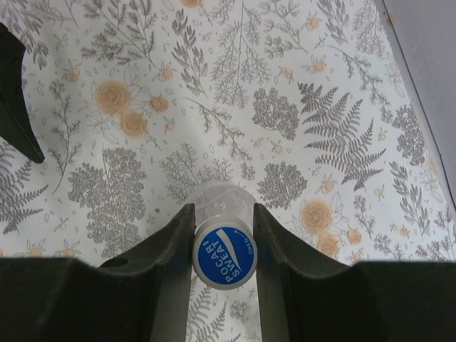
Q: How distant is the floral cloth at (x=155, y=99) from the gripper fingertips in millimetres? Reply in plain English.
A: Looks like 234 mm.
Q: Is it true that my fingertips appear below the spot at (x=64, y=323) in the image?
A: No.
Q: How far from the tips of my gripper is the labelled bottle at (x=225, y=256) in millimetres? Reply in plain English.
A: About 32 mm straight-line.
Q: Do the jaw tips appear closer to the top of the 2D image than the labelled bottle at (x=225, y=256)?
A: Yes.
